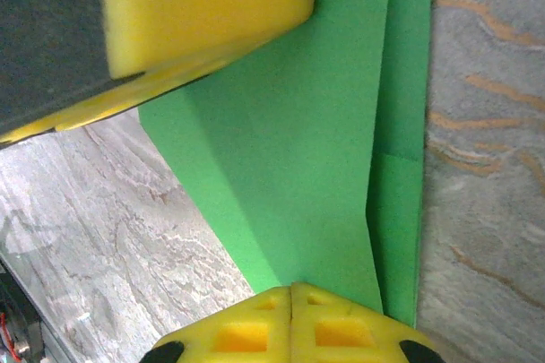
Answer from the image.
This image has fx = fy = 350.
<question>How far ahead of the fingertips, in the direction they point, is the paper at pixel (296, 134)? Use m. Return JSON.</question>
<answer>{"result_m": 0.007}</answer>
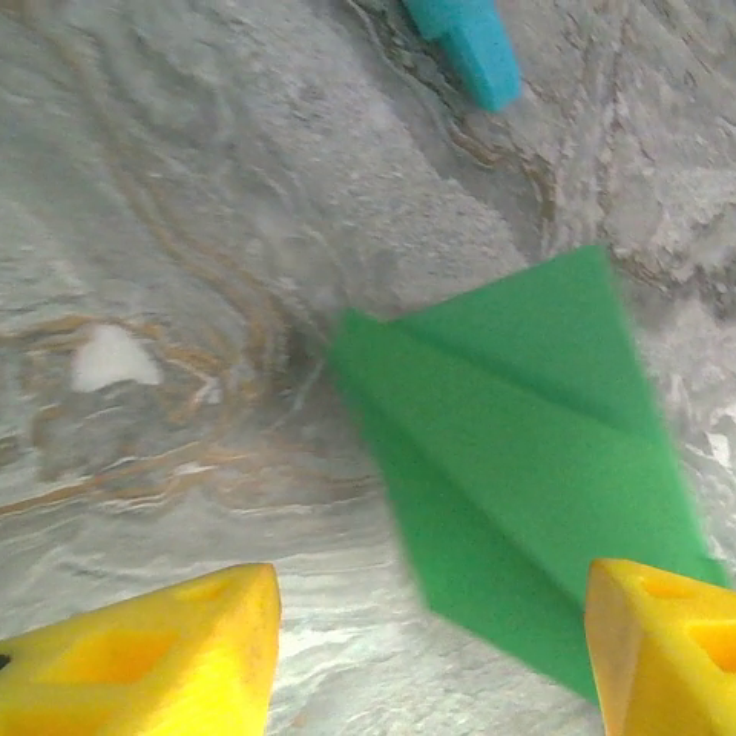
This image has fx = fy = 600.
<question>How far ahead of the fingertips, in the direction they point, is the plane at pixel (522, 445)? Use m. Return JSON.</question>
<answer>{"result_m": 0.074}</answer>
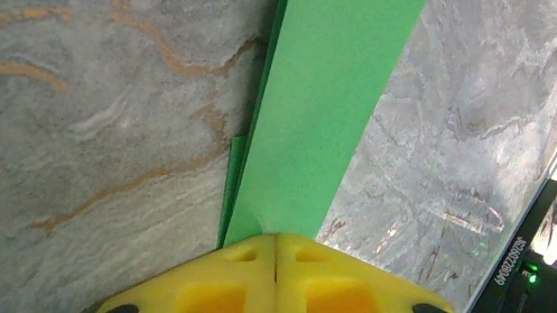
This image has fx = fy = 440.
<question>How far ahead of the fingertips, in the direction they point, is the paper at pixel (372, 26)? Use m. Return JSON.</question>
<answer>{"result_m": 0.024}</answer>
